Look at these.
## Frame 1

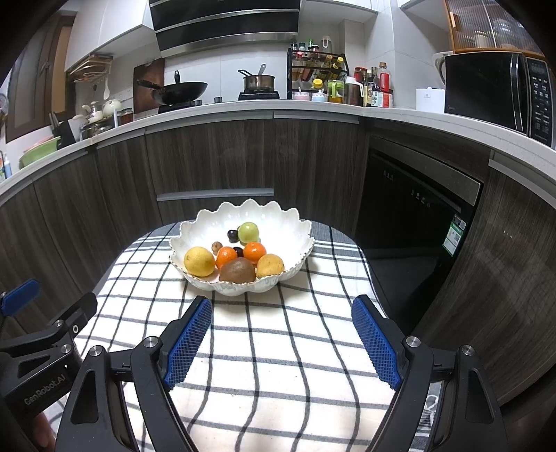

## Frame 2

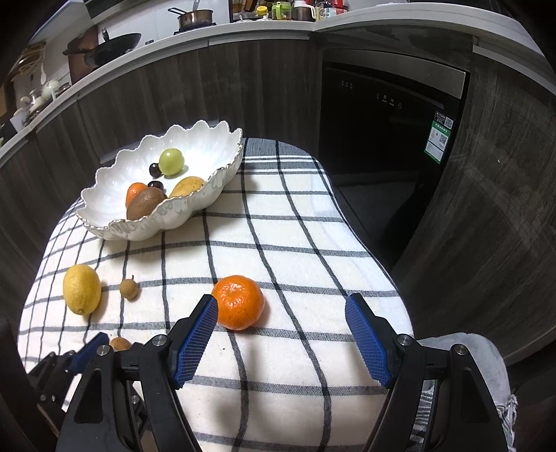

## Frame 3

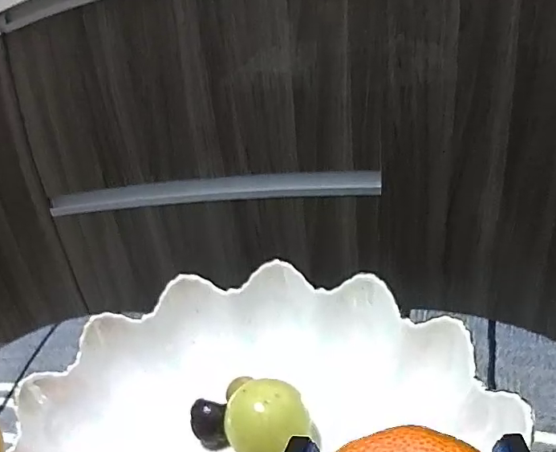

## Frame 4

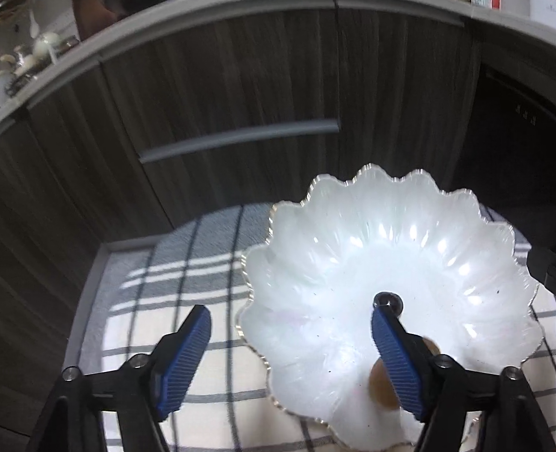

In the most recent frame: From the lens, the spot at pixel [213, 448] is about 166mm away.
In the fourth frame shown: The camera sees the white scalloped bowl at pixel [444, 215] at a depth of 261mm.
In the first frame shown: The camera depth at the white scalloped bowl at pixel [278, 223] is 500mm.
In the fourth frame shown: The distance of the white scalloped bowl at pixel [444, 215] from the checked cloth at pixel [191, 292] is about 307mm.
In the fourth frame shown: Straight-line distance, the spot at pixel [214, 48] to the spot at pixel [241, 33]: 72mm.
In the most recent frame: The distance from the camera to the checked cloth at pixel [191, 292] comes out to 287mm.
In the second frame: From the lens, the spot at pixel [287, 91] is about 674mm away.
